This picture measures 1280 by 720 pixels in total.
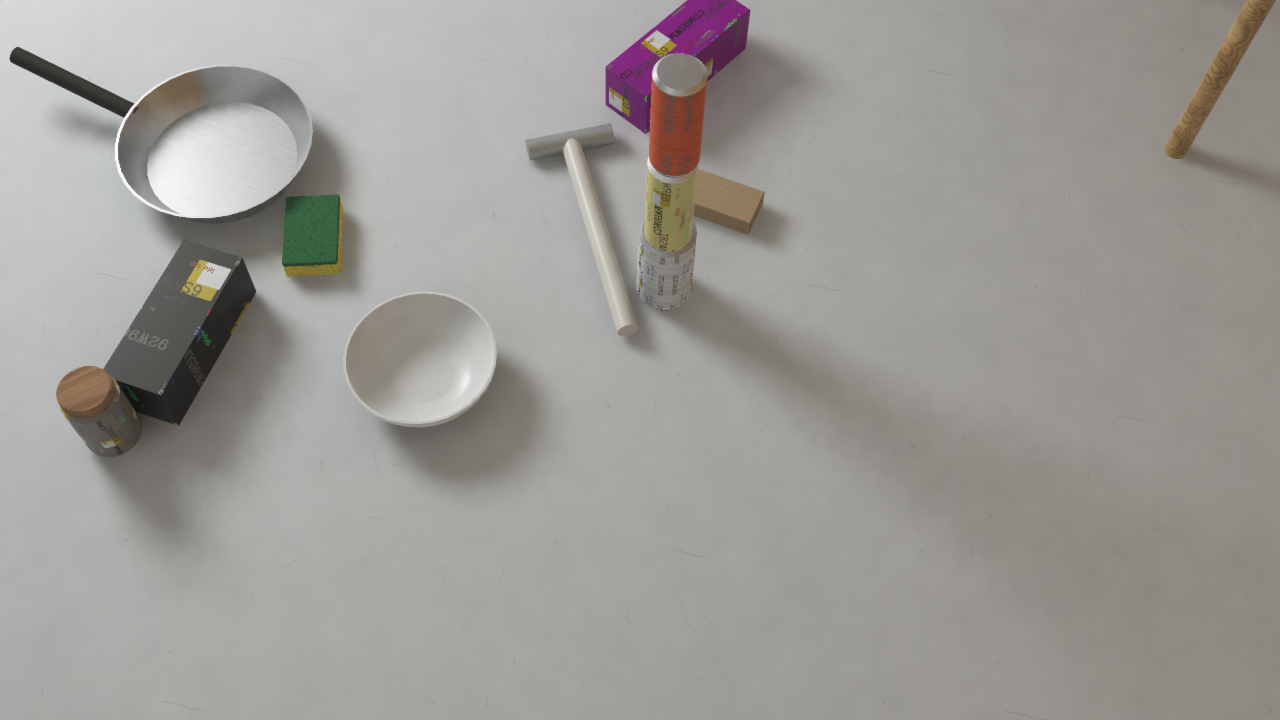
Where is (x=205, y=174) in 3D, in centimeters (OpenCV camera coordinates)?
(-54.3, -23.2, 172.1)

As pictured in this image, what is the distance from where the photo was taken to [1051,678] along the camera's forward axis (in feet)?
4.688

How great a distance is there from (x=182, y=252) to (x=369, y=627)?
0.491 metres

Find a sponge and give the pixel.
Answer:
(312,235)

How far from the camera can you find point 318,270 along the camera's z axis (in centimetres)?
164.4

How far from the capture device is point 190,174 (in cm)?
172.0

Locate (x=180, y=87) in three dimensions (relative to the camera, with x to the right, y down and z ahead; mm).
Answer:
(-585, -347, 1752)

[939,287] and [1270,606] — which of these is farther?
[939,287]

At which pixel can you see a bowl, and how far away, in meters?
(420, 359), 1.596 meters

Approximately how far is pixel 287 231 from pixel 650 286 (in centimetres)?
44.3

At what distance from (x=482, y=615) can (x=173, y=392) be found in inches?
16.67

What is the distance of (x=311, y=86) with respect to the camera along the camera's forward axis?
1800mm

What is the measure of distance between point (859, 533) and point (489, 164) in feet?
2.159

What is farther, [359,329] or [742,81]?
[742,81]

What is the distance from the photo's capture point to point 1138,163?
1765 mm

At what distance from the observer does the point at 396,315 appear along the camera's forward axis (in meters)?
1.596

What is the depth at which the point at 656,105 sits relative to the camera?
1.335m

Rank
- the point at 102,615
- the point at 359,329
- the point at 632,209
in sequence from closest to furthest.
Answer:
the point at 102,615
the point at 359,329
the point at 632,209

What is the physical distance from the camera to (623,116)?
1.781 meters
